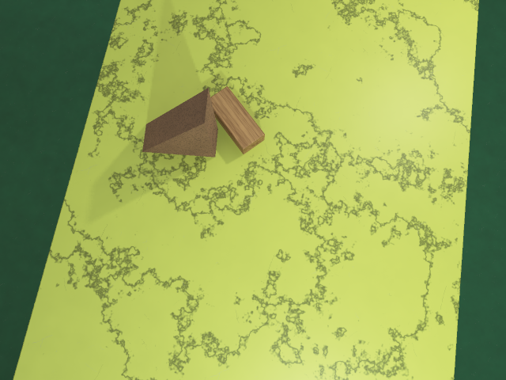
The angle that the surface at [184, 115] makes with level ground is 51°.
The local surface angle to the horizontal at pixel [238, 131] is 0°.
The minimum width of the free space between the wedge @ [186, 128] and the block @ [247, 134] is 0.009 metres.
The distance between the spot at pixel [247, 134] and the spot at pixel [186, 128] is 0.124 metres.
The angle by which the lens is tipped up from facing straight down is 12°.
